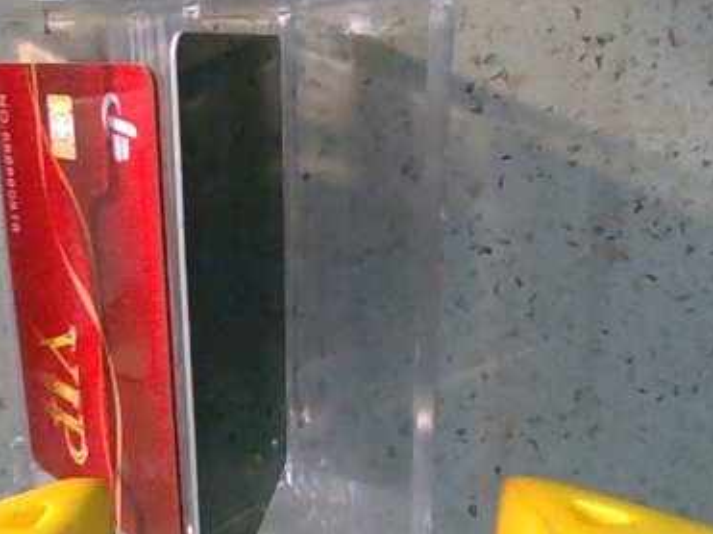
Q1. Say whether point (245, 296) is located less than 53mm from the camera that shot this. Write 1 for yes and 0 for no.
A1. 0

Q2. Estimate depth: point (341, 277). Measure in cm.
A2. 16.6cm

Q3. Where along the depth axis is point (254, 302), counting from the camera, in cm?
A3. 13.2cm

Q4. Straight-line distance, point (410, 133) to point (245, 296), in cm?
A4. 5.4cm

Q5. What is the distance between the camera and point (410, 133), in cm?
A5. 15.8cm

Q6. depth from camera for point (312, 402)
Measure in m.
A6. 0.174m

